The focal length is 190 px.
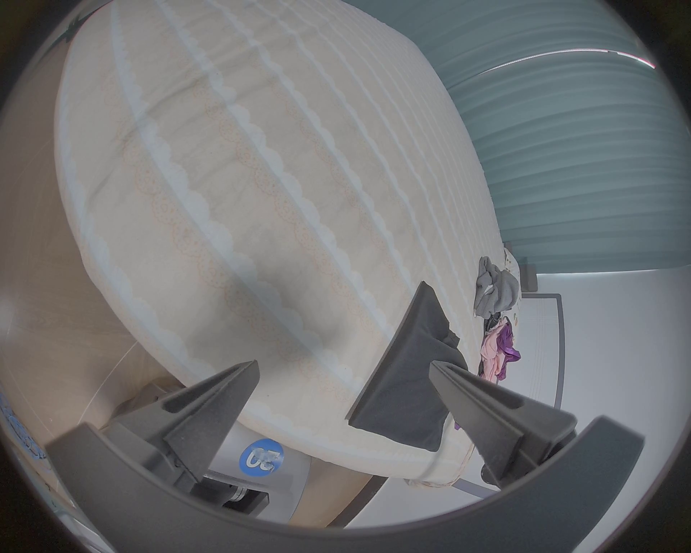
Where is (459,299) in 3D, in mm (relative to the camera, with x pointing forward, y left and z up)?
(392, -266, -52)

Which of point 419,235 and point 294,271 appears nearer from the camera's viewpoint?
point 294,271

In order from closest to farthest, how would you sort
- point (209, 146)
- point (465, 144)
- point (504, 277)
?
point (209, 146) → point (504, 277) → point (465, 144)

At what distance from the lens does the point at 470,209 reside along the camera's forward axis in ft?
1.685

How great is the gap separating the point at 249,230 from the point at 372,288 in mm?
139

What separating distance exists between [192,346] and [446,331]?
0.346 m

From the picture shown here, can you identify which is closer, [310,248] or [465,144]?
[310,248]

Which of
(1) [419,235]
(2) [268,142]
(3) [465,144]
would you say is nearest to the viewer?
(2) [268,142]

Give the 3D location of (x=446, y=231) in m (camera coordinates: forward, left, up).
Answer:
(0.355, -0.211, 0.094)

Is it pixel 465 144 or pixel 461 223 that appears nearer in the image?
pixel 461 223

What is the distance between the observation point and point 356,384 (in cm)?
19.0

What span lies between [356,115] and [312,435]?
39.2 centimetres

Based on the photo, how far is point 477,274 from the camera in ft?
1.686

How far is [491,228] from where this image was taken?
77.9cm

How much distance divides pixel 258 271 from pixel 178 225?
6.6cm

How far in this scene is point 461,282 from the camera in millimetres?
407

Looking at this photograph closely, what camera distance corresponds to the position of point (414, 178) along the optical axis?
287mm

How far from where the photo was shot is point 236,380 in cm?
7.3

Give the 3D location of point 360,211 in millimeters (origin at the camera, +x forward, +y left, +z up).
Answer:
(203, -18, 73)

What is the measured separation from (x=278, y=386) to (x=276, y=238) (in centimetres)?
12.3

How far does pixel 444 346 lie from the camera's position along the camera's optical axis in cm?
27.5

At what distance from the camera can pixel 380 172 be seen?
0.754 ft

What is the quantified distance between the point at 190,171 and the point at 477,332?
0.729m
